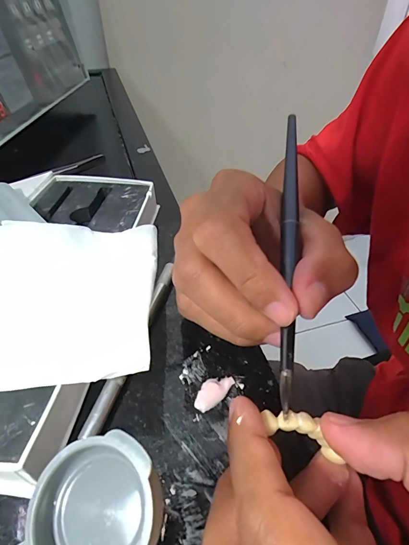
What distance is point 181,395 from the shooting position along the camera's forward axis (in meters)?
0.166

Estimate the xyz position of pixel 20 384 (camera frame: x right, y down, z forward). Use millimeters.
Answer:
(-73, 45, 135)

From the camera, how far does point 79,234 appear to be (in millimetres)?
199

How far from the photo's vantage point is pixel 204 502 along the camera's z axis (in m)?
0.133

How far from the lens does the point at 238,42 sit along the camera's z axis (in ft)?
3.008

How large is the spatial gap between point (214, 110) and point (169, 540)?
1203 millimetres

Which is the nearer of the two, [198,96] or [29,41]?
[29,41]

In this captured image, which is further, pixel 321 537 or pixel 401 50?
pixel 401 50

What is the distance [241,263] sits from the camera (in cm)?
12.6

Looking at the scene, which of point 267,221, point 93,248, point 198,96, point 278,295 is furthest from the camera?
point 198,96

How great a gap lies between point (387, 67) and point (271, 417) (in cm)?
29.1

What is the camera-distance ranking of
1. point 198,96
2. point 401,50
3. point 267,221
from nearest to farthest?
1. point 267,221
2. point 401,50
3. point 198,96

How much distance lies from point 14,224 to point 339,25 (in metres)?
1.086

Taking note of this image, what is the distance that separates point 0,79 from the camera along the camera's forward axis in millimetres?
369

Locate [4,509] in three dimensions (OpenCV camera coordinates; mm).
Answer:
(-77, 91, 131)

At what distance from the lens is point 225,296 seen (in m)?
0.134

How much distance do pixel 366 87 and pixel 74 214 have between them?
0.267 meters

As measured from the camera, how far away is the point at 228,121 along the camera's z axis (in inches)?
47.38

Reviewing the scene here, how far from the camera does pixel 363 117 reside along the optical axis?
0.300 m

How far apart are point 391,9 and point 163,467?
1251 mm

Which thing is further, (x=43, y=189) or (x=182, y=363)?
(x=43, y=189)

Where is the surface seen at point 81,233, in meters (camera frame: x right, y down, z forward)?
(-0.072, -0.023, 0.200)

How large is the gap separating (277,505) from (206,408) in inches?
3.06
